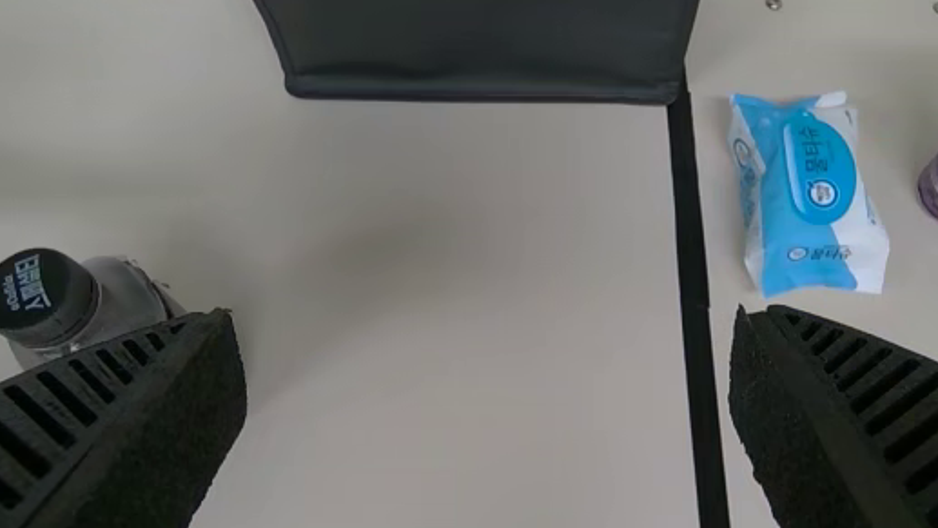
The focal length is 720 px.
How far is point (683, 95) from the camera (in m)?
0.54
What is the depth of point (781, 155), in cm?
45.5
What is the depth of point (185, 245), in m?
0.48
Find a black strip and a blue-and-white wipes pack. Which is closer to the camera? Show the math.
Black strip: pixel (688, 205), depth ≈ 50.2 cm
Blue-and-white wipes pack: pixel (817, 233), depth ≈ 44.1 cm
Comparison: 44.1 < 50.2
Closer: blue-and-white wipes pack
